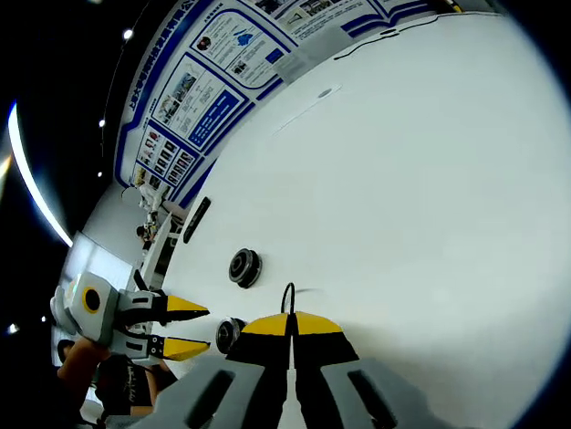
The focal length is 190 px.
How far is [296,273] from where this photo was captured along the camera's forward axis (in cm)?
16.7

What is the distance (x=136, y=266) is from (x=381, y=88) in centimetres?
429.5

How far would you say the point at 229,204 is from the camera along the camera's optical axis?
1.341ft

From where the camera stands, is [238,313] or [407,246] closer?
[407,246]

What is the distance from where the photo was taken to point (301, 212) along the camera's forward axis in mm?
210

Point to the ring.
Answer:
(288, 298)

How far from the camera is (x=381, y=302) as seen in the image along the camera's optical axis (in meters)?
0.101

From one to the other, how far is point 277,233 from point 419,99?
0.803ft

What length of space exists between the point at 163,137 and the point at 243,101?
4.498ft

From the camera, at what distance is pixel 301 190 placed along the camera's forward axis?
0.234 meters

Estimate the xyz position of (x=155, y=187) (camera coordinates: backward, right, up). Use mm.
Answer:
(-3155, -2554, 552)

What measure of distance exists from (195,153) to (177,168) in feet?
1.725

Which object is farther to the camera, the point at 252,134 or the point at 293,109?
the point at 252,134

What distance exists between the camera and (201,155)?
2564 mm

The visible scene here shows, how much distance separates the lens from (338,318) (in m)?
0.115

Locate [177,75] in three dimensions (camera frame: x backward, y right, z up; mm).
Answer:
(-1570, -1288, 1657)

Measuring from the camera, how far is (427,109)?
146mm
